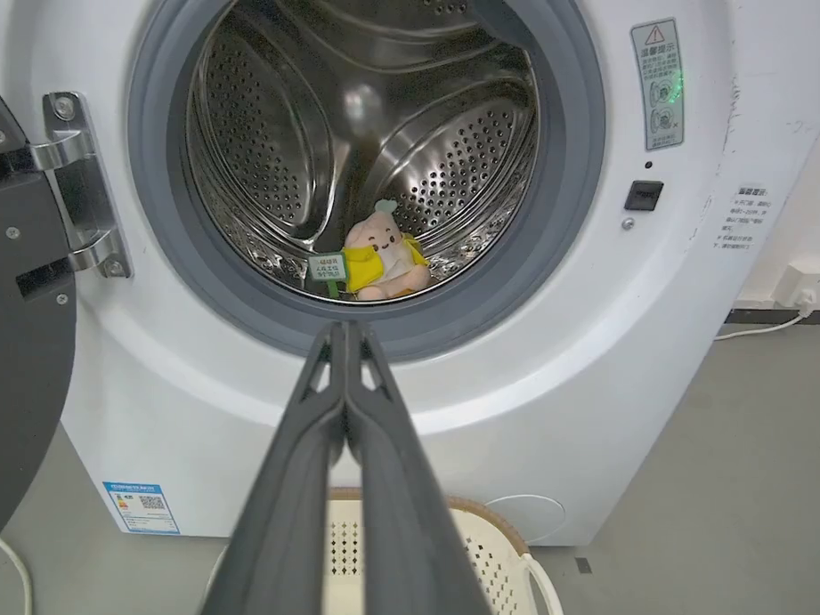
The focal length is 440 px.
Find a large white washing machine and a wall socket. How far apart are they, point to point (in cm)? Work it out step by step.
Large white washing machine: at (85, 165), depth ≈ 31.4 cm
Wall socket: at (812, 277), depth ≈ 88.9 cm
Difference across the image ≈ 118.6 cm
Depth difference = 88.9 - 31.4 = 57.5 cm
Total distance = √(difference across the image² + depth difference²) = √(118.6² + 57.5²) = 131.8 cm
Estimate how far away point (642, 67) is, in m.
0.270
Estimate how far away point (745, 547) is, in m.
0.569
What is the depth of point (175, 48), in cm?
27.4
